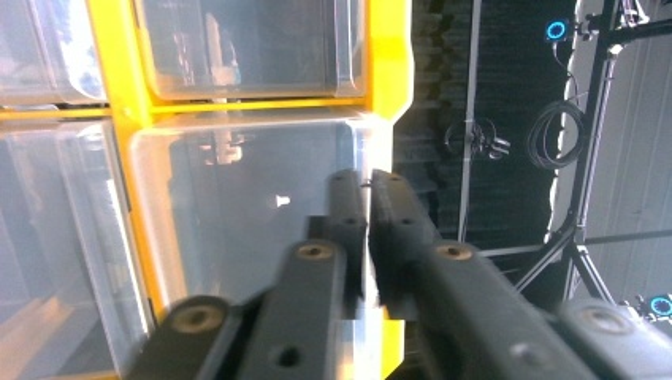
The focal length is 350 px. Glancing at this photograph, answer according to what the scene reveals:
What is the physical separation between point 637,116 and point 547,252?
1.99 meters

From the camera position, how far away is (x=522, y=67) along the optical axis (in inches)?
79.87

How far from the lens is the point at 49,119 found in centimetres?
10.6

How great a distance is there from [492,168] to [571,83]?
67.3 centimetres

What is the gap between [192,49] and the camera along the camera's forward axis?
10.9cm

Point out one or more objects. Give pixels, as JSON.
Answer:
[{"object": "clear plastic drawer", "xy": [238, 230]}]

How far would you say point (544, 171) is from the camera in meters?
2.26

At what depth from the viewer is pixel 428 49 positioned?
78.09 inches

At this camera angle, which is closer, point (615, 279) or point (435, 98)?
point (435, 98)

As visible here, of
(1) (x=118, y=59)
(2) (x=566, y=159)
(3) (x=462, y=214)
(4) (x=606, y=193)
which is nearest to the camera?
(1) (x=118, y=59)

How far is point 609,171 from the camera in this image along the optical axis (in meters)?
2.58

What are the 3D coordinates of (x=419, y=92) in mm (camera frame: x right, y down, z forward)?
(500, -582, 2031)

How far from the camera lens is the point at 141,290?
128 millimetres

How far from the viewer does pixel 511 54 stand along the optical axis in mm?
2008

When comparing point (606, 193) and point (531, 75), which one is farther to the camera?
point (606, 193)

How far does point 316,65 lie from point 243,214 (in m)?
0.06

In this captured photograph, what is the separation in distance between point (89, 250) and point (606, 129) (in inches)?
125.74

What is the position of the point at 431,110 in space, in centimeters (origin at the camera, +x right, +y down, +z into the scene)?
(58.2, -48.5, 205.4)
